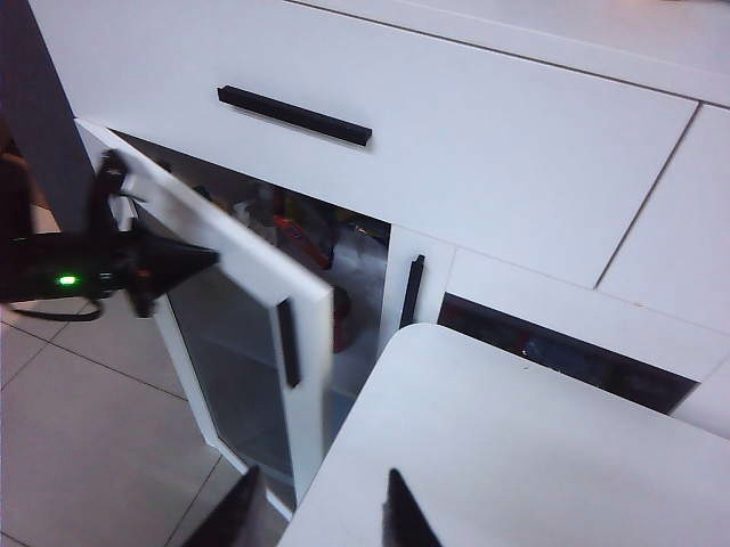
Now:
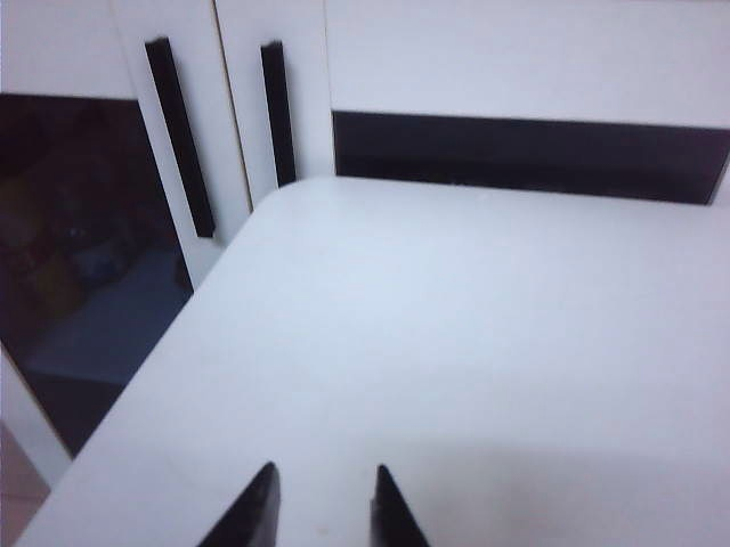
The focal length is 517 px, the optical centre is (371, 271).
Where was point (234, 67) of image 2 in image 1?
[392, 257]
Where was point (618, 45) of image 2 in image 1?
[627, 324]
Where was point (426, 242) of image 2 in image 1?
[482, 399]
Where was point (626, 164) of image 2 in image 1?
[623, 374]
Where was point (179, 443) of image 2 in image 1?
[345, 507]
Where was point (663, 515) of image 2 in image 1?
out of view
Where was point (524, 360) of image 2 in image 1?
[513, 503]
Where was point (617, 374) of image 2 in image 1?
[558, 524]
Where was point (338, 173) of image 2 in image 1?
[438, 322]
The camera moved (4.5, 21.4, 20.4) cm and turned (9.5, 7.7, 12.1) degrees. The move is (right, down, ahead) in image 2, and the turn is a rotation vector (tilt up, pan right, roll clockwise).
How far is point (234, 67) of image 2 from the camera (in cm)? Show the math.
Match in image 1: (392, 257)
Lens distortion: small
Corrected for the turn = (392, 257) rotated by (-9.5, -7.7, -12.1) degrees = (328, 346)
Parallax in y = 346 - 67 = 279 px
Pixels from centre = 346 - 271 = 75 px
Depth = (focal length * move down - pixels from centre * move ahead) / parallax = (517 * 21.4 - 75 * 20.4) / 279 = (11063.8 - 1530) / 279 = 9533.8 / 279 = 34.2 cm
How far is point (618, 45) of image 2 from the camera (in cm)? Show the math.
Match in image 1: (627, 324)
Lens distortion: small
Corrected for the turn = (627, 324) rotated by (-9.5, -7.7, -12.1) degrees = (564, 360)
Parallax in y = 360 - 45 = 315 px
Pixels from centre = 360 - 271 = 89 px
Depth = (focal length * move down - pixels from centre * move ahead) / parallax = (517 * 21.4 - 89 * 20.4) / 315 = (11063.8 - 1815.6) / 315 = 9248.2 / 315 = 29.4 cm
